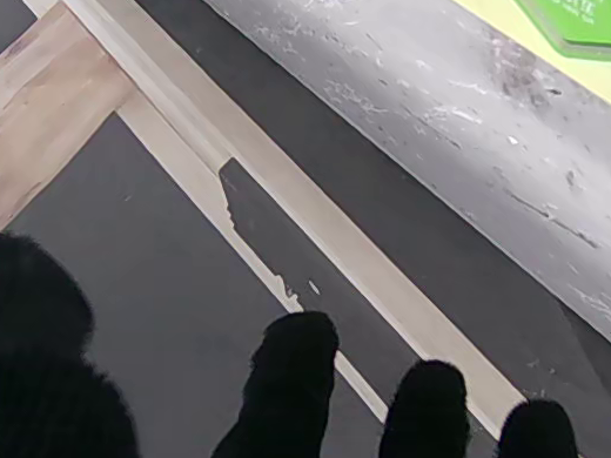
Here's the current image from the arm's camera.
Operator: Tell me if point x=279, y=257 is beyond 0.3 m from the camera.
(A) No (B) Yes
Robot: B
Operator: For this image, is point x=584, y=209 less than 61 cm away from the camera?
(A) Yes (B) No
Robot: A
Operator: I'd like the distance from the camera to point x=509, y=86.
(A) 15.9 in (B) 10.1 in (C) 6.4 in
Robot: B
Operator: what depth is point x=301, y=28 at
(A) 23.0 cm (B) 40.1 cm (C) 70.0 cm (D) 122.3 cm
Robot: B
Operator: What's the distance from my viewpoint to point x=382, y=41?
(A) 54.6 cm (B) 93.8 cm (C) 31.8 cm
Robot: C
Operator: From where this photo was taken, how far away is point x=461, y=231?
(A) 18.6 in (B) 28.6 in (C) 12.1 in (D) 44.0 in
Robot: A
